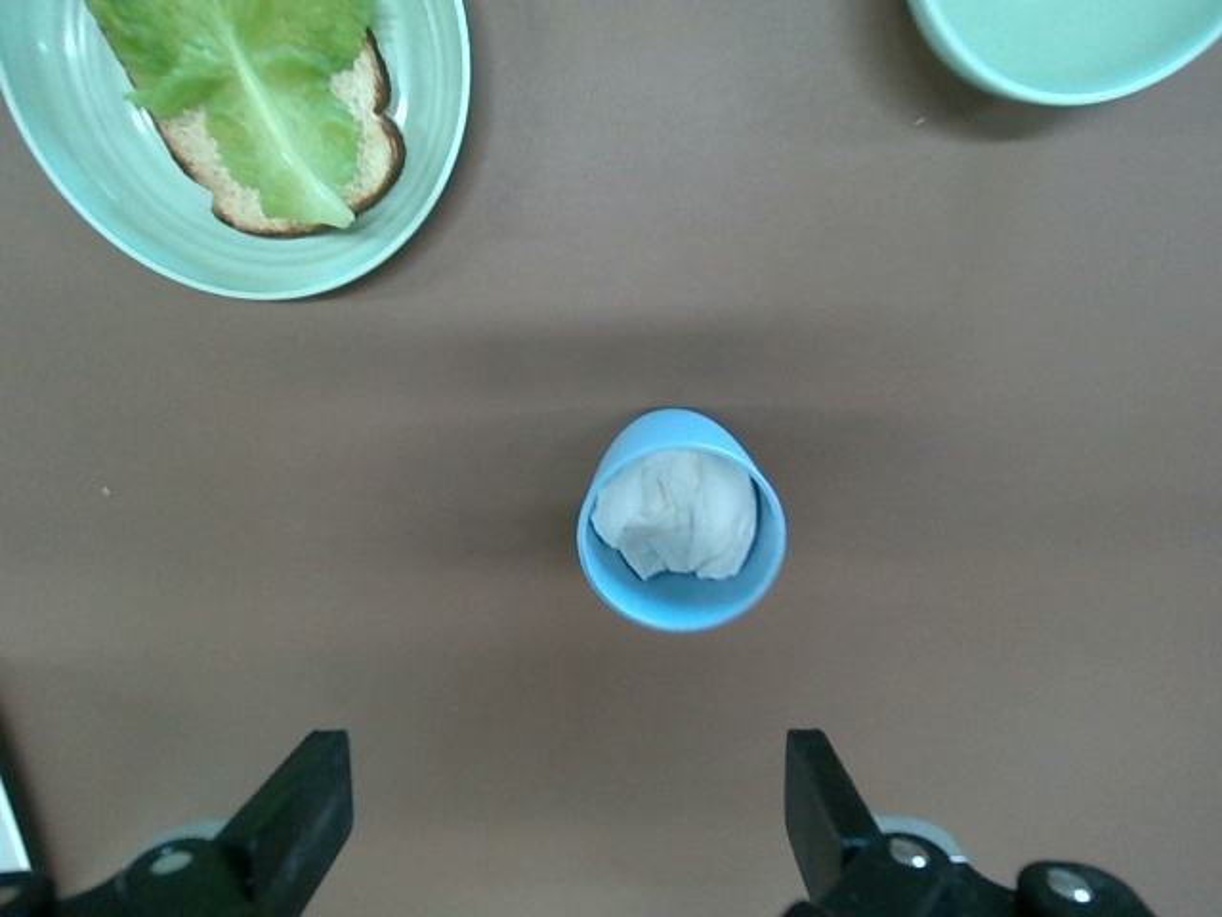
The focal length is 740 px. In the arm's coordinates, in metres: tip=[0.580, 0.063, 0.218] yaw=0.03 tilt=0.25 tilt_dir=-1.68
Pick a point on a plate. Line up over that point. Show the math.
Plate: at (100, 148)
Going straight down, the gripper lands at: (606, 480)
Error right in the picture ~ -0.230 m
Error up in the picture ~ 0.143 m
Picture right, in the arm's axes = (cos(yaw), sin(yaw)) = (cos(0.03), sin(0.03)) = (1.000, 0.030)
Picture up, in the arm's axes = (-sin(yaw), cos(yaw)) = (-0.030, 1.000)
Move = error right * picture right + error up * picture up = -0.230 * (1.000, 0.030) + 0.143 * (-0.030, 1.000) = (-0.234, 0.136) m
Target = tip + move = (0.580, 0.063) + (-0.234, 0.136) = (0.346, 0.199) m
Distance to move = sqrt((-0.234)**2 + 0.136**2) = 0.271 m
Already lined up (within 0.02 m)? 0.271 >= 0.02, so no
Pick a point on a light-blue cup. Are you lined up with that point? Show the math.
Light-blue cup: at (669, 600)
Going straight down, the gripper lands at: (606, 480)
Error right in the picture ~ 0.027 m
Error up in the picture ~ -0.046 m
Picture right, in the arm's axes = (cos(yaw), sin(yaw)) = (cos(0.03), sin(0.03)) = (1.000, 0.030)
Picture up, in the arm's axes = (-sin(yaw), cos(yaw)) = (-0.030, 1.000)
Move = error right * picture right + error up * picture up = 0.027 * (1.000, 0.030) + (-0.046) * (-0.030, 1.000) = (0.028, -0.045) m
Target = tip + move = (0.580, 0.063) + (0.028, -0.045) = (0.608, 0.018) m
Distance to move = sqrt(0.028**2 + (-0.045)**2) = 0.053 m
Lined up (within 0.02 m)? 0.053 >= 0.02, so no
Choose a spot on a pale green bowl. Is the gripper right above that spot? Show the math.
Pale green bowl: at (1051, 52)
Going straight down, the gripper lands at: (606, 480)
Error right in the picture ~ 0.186 m
Error up in the picture ~ 0.170 m
Picture right, in the arm's axes = (cos(yaw), sin(yaw)) = (cos(0.03), sin(0.03)) = (1.000, 0.030)
Picture up, in the arm's axes = (-sin(yaw), cos(yaw)) = (-0.030, 1.000)
Move = error right * picture right + error up * picture up = 0.186 * (1.000, 0.030) + 0.170 * (-0.030, 1.000) = (0.181, 0.176) m
Target = tip + move = (0.580, 0.063) + (0.181, 0.176) = (0.761, 0.239) m
Distance to move = sqrt(0.181**2 + 0.176**2) = 0.252 m
Lined up (within 0.02 m)? 0.252 >= 0.02, so no
